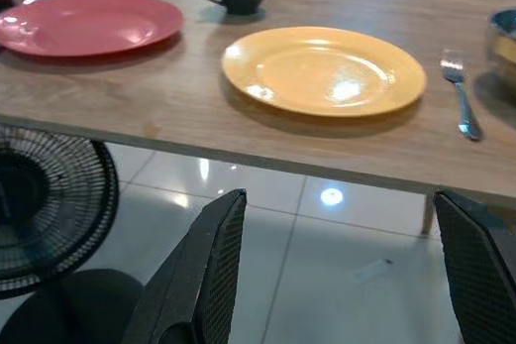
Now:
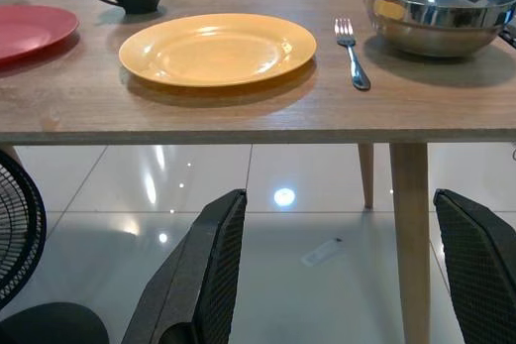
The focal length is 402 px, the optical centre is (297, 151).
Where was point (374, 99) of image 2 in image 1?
[488, 154]
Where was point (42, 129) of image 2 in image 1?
[145, 134]
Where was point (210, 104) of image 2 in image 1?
[310, 132]
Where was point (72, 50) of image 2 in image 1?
[175, 47]
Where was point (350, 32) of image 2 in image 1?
[459, 66]
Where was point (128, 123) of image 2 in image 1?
[227, 141]
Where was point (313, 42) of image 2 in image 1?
[423, 76]
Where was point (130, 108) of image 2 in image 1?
[228, 124]
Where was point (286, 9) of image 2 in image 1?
[389, 29]
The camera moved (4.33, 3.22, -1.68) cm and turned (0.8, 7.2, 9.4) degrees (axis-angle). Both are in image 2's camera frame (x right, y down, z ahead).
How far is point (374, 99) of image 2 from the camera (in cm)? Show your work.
In image 1: (488, 154)
Lens distortion: small
With the camera's turn undone = (488, 154) rotated by (-0.8, -7.2, -9.4) degrees = (428, 134)
Disparity in x = 428 - 374 = 54 px
Pixels from centre = 428 - 297 = 131 px
Depth = (focal length × move right - pixels from centre × move ahead) / disparity = (402 × 4.33 - 131 × (-1.68)) / 54 = (1740.66 - (-220.08)) / 54 = 1960.74 / 54 = 36.3 cm
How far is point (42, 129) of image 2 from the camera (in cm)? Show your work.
In image 1: (145, 134)
Lens distortion: small
With the camera's turn undone = (145, 134) rotated by (-0.8, -7.2, -9.4) degrees = (84, 170)
Disparity in x = 84 - 42 = 42 px
Pixels from centre = 84 - 297 = -213 px
Depth = (focal length × move right - pixels from centre × move ahead) / disparity = (402 × 4.33 - (-213) × (-1.68)) / 42 = (1740.66 - 357.84) / 42 = 1382.82 / 42 = 32.9 cm
